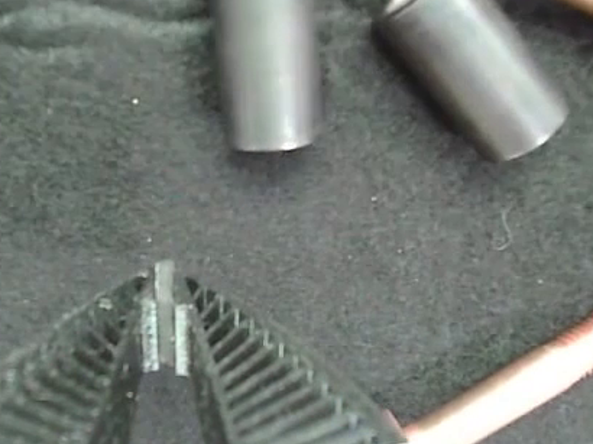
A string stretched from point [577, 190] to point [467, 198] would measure 2 cm.
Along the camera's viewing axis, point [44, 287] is 12 cm out.
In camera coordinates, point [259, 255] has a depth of 13 cm.
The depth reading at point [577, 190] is 13 cm.
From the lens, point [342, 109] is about 12 cm away.
